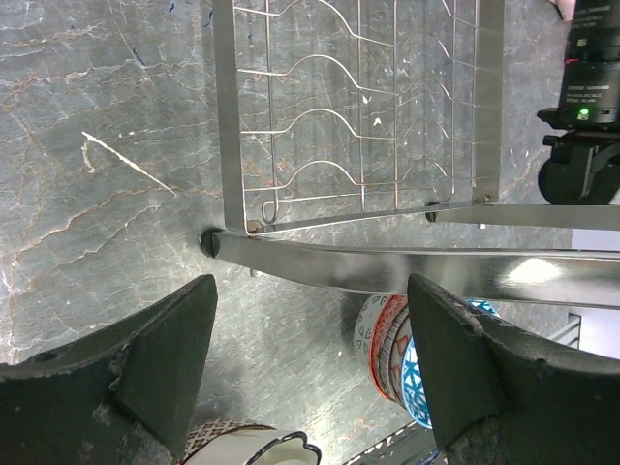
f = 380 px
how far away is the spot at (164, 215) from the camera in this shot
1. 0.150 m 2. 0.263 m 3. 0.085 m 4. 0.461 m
2
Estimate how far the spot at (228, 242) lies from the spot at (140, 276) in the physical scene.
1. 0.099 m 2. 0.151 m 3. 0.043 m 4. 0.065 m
4
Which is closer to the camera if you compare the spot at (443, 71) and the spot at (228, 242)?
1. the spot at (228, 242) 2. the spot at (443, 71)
1
